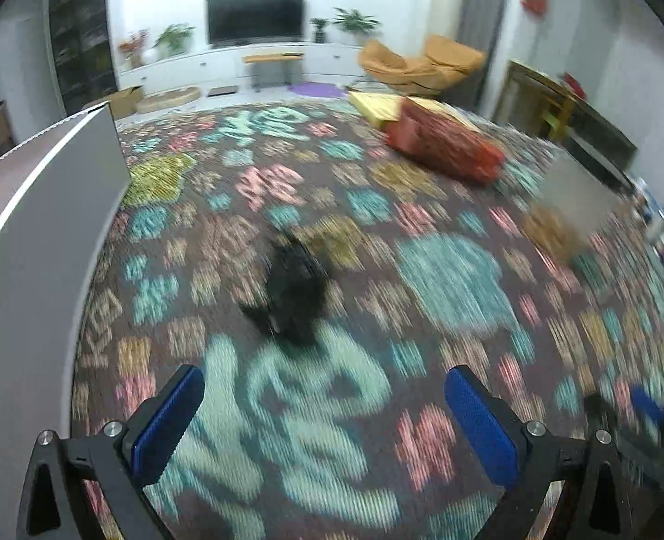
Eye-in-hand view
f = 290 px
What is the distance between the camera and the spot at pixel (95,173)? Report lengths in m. 0.169 meters.
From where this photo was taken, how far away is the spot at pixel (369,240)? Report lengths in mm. 214 millimeters.
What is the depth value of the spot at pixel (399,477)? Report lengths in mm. 113 millimeters.
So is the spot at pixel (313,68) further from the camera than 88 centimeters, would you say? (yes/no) Yes.
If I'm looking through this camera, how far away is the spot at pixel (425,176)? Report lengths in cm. 28.4 centimeters.
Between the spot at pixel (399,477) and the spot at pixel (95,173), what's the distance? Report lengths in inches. 12.0 inches.
